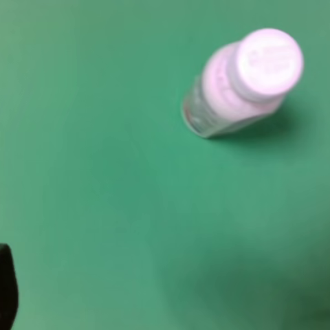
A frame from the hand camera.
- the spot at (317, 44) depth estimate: 40.4cm
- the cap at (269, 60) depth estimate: 23.3cm
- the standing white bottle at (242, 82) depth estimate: 24.3cm
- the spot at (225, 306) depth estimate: 36.4cm
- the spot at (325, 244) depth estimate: 37.8cm
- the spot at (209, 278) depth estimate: 36.6cm
